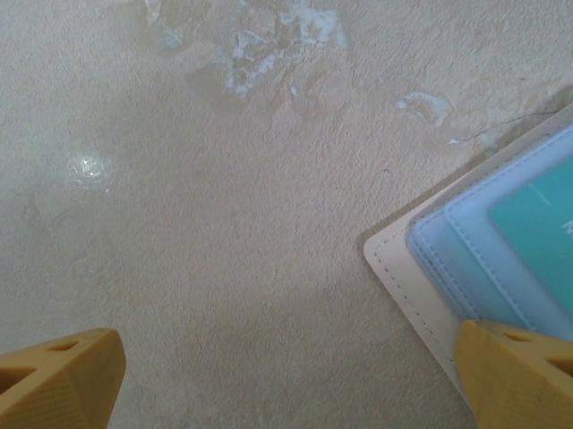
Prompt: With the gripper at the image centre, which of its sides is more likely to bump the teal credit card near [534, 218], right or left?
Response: Right.

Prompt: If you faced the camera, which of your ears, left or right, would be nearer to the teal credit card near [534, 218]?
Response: Left.

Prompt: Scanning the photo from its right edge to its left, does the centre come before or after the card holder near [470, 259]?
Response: After.

